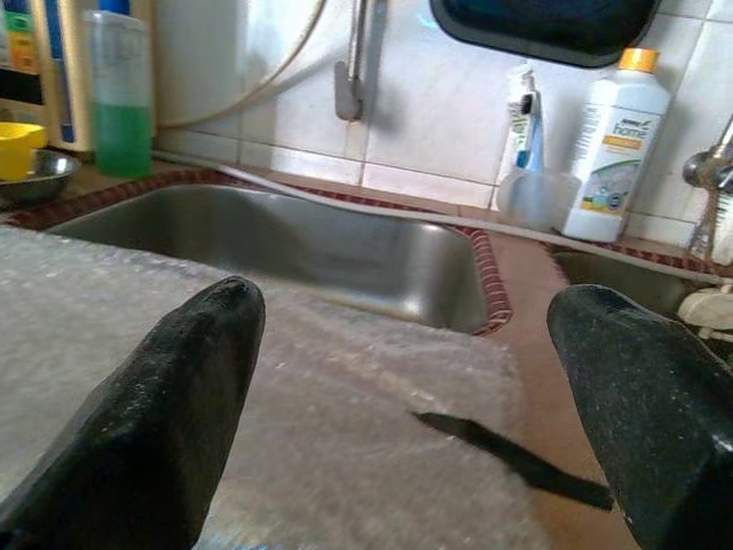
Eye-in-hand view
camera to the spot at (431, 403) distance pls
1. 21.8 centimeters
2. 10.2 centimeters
1
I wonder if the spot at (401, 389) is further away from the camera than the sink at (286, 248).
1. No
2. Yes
1
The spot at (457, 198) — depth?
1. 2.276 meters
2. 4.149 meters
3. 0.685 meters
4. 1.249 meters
3
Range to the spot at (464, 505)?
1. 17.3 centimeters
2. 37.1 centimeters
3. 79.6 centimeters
1
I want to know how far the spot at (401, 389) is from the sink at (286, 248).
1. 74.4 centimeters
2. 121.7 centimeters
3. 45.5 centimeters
3
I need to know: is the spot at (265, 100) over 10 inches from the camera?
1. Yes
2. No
1
